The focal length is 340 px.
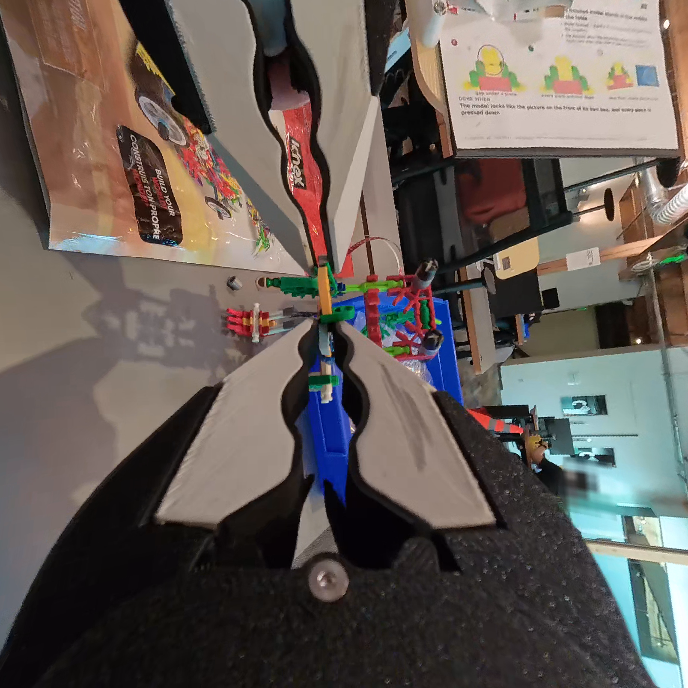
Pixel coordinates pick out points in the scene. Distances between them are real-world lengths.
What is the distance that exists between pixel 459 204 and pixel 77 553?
5.400ft

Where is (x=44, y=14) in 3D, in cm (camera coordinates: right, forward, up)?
(-15.8, 18.4, 17.3)

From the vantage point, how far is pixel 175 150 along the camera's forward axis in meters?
0.251

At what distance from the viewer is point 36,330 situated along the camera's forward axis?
17.1 cm

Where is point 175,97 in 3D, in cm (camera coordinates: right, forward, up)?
(-7.0, 14.6, 10.2)

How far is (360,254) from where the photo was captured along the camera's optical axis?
537 mm

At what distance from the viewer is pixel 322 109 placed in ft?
0.412

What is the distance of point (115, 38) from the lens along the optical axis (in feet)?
0.722

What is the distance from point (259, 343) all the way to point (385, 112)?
7.482ft

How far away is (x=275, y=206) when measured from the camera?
13.4 cm

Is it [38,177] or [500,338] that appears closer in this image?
[38,177]

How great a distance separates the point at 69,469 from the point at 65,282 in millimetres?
101

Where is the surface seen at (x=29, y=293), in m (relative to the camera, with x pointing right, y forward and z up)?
(-0.160, 0.171, 0.026)

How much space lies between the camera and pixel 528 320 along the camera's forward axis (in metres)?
4.262

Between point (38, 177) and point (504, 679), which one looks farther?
point (38, 177)

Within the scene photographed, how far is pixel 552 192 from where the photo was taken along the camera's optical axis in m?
1.200

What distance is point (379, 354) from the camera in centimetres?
11.1

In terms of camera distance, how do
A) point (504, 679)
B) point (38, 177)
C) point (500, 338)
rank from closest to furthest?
point (504, 679)
point (38, 177)
point (500, 338)

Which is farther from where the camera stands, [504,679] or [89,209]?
[89,209]

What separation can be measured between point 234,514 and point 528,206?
1.422 meters

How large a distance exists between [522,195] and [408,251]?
0.645 m

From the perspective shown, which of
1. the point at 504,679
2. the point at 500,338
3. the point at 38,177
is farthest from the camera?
the point at 500,338

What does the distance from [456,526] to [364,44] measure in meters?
0.147
